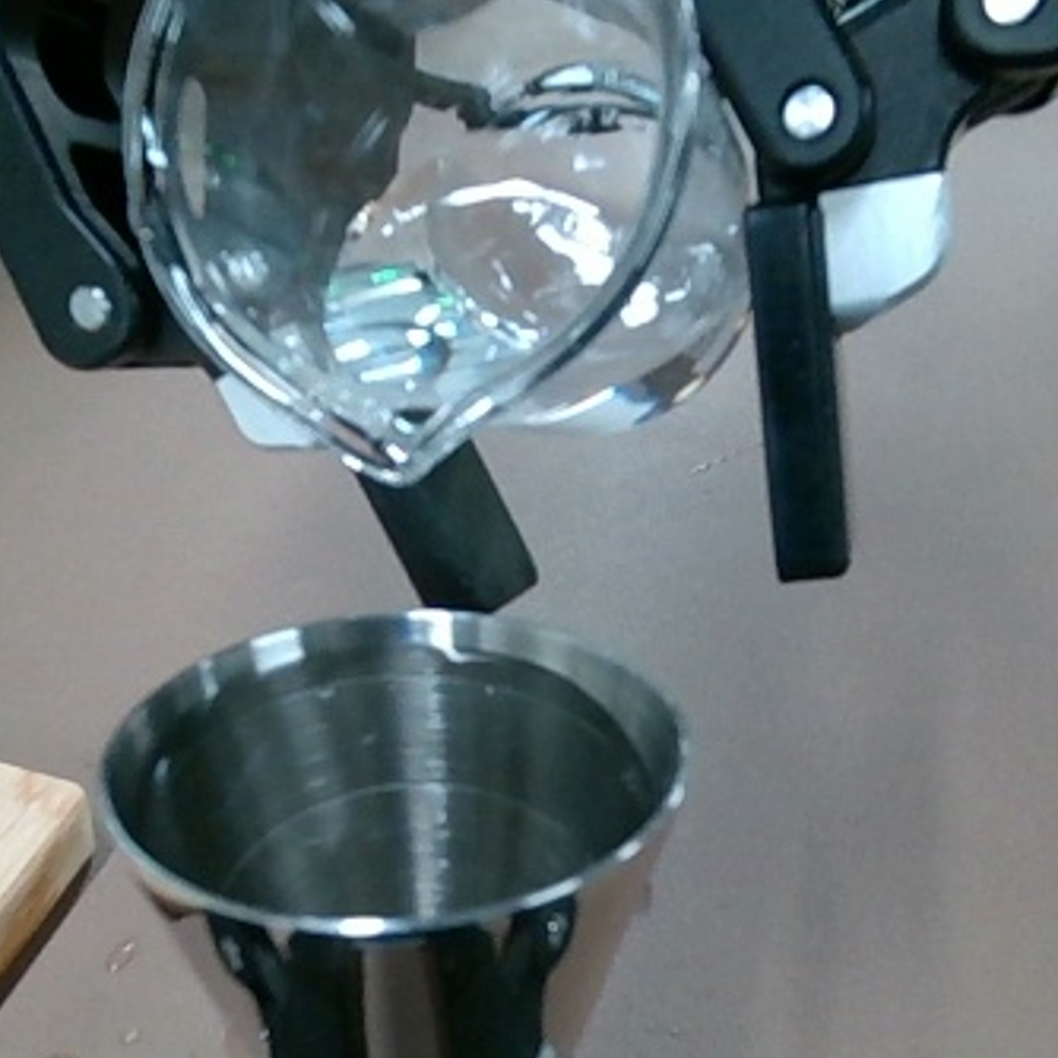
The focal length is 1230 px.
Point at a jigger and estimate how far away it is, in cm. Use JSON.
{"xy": [400, 815], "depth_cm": 12.2}
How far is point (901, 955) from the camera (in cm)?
26.5
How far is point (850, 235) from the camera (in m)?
0.14
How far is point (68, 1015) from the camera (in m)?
0.23
